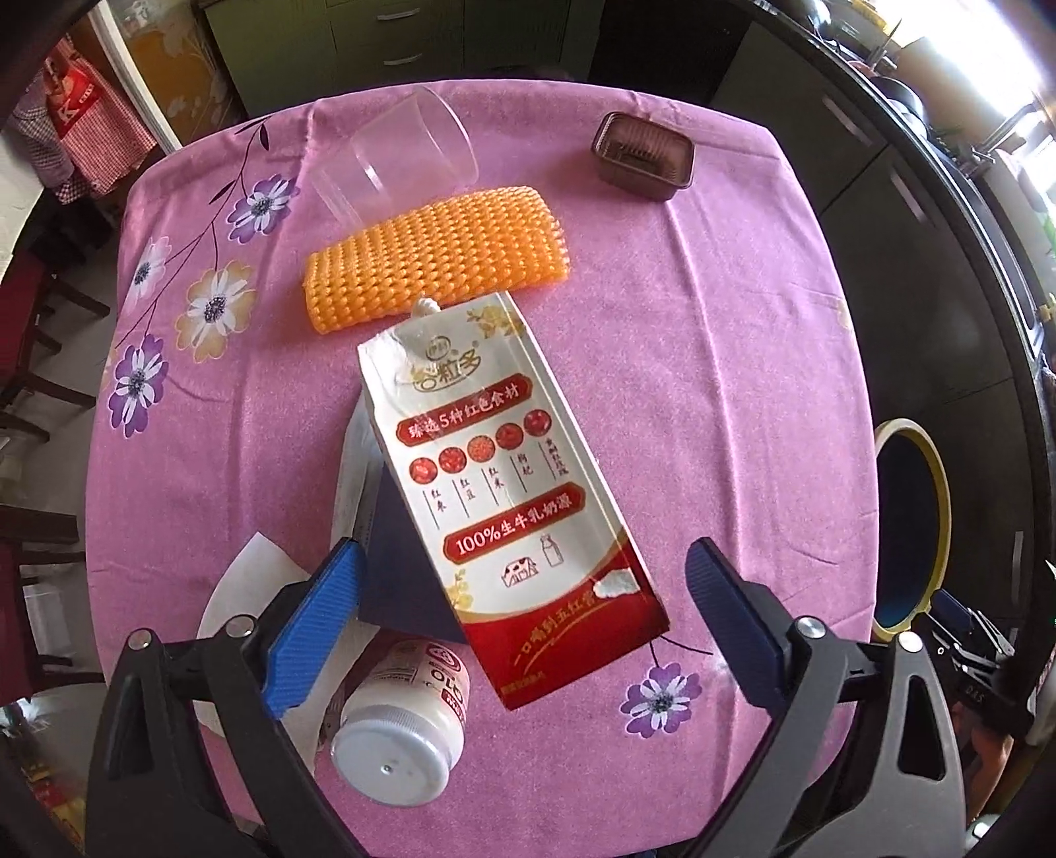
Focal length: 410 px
Q1. Suppose a depth-based mist overlay is applied to the picture. Which of the silver-white sachet at (354, 476) or the white-capped pill bottle at (403, 726) would be hidden less by the mist?
A1. The white-capped pill bottle

Q2. Suppose the silver-white sachet at (354, 476) gets nudged to the left in the picture; would it end up more centred?
A2. No

